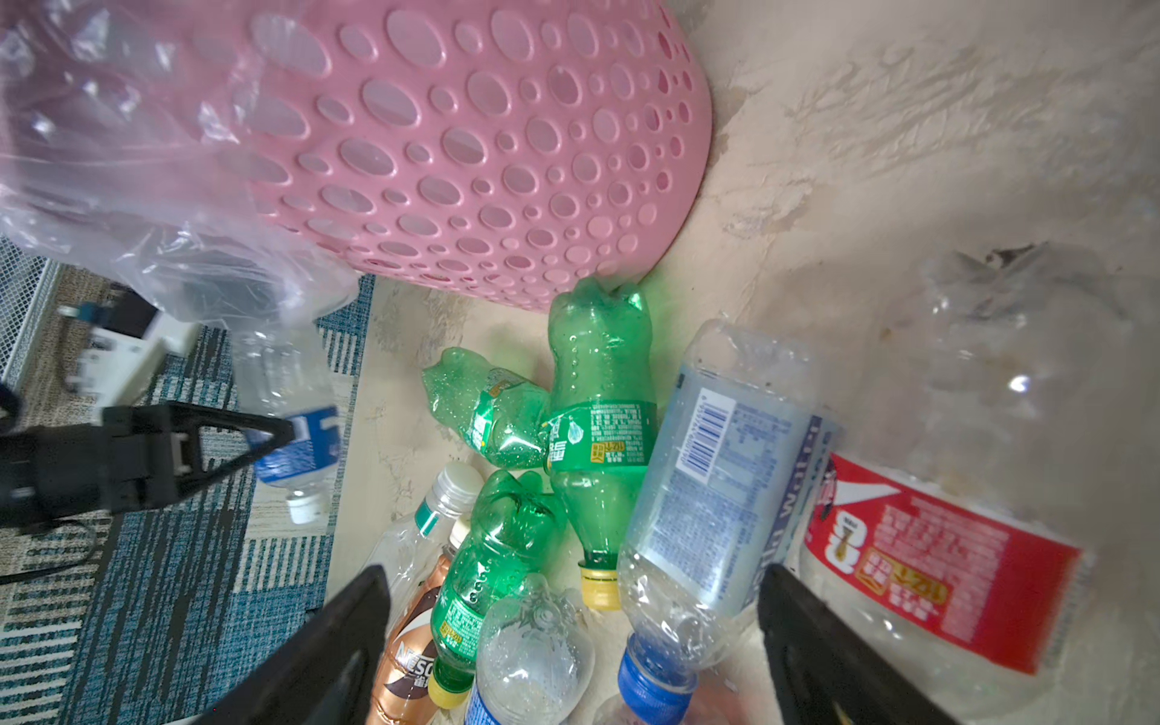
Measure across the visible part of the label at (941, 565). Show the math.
Physical span ≈ 3.1 cm
Edge pixels: (916, 625), (966, 508)
Span in pixels = √((966 − 916)² + (625 − 508)²) = 127 px
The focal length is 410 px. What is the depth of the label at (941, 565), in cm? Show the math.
Depth = focal length × physical span ÷ span in pixels = 410 × 3.1 ÷ 127 = 10.0 cm
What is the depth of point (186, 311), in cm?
18.5
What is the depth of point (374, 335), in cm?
67.2
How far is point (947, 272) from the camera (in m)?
0.162
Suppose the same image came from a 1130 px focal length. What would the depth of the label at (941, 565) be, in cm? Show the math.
Depth = focal length × physical span ÷ span in pixels = 1130 × 3.1 ÷ 127 = 27.6 cm
